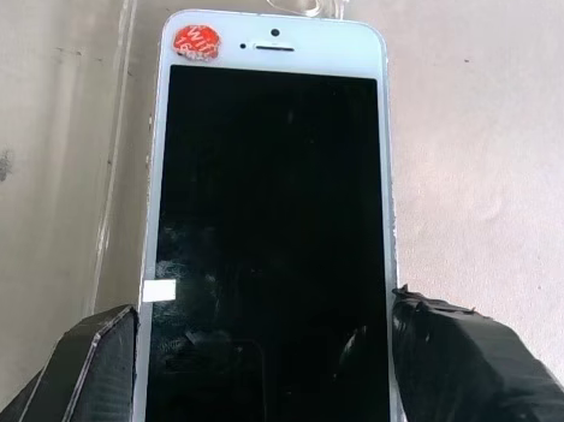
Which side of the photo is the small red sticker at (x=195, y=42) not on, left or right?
right
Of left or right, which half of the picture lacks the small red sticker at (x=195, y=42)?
right
